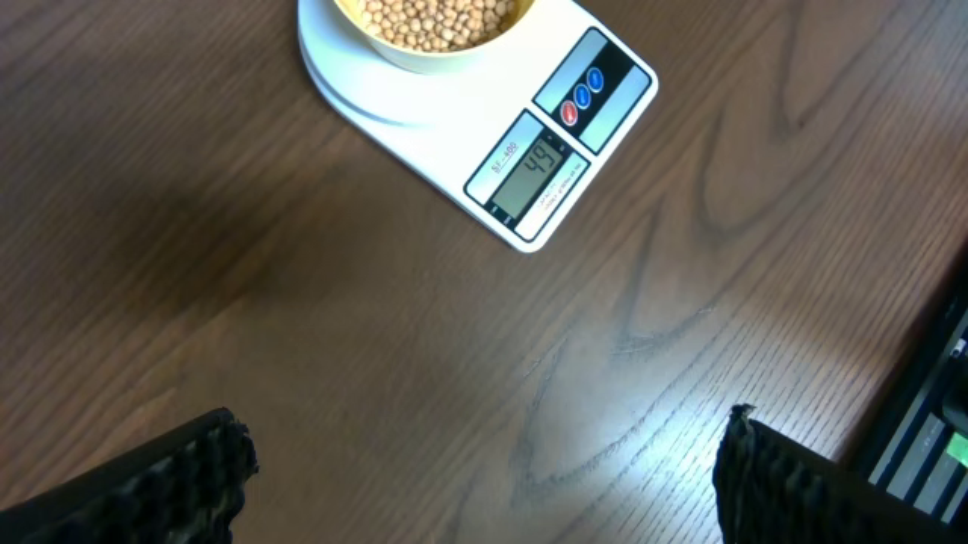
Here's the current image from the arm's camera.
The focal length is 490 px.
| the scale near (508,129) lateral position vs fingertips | Right by 13 millimetres |
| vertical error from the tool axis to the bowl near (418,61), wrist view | Up by 59 millimetres |
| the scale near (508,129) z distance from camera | 308 millimetres |
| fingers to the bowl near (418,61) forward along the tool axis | 213 millimetres |
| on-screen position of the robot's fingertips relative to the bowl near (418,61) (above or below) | Below |
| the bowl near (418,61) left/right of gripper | Left |
